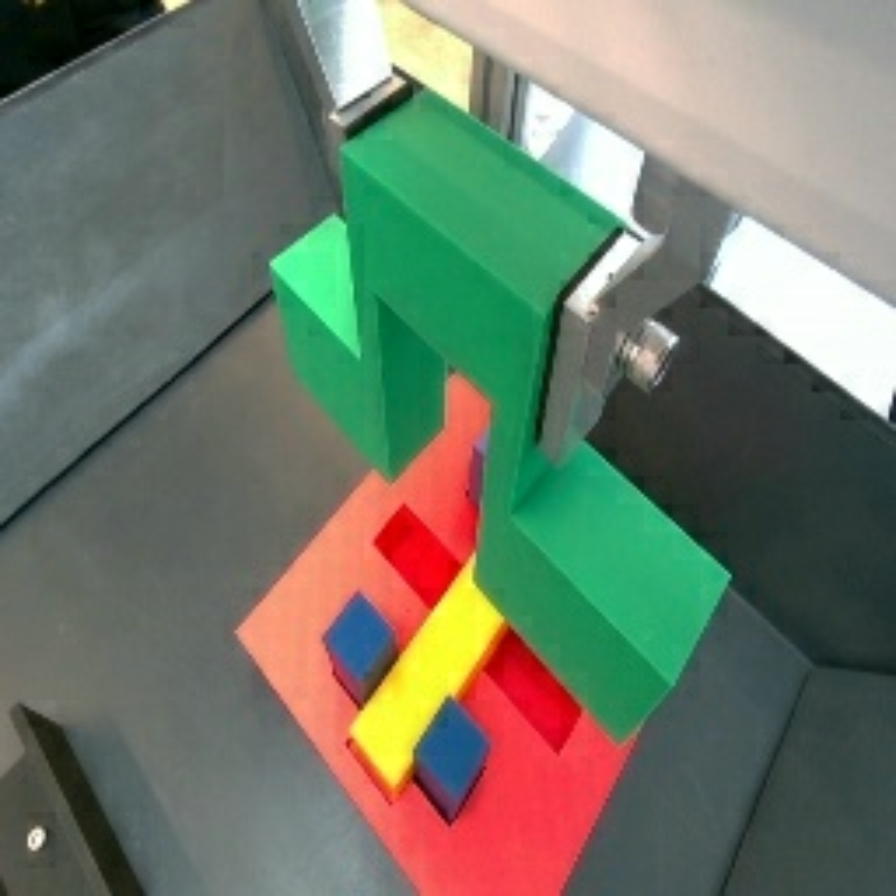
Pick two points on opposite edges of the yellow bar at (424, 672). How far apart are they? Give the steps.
True span ~ 3.9 cm
Edge pixels: (401, 657), (459, 695)
Span in the image = sqrt((459 - 401)**2 + (695 - 657)**2) = 69 px
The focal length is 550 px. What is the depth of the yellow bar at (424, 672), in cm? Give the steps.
Depth = focal length * true span / span in the image = 550 * 3.9 / 69 = 31.1 cm
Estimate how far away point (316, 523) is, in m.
0.458
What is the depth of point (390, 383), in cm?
17.5
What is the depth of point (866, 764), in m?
0.346
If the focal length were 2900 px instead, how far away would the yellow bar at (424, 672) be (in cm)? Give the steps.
Depth = focal length * true span / span in the image = 2900 * 3.9 / 69 = 163.9 cm
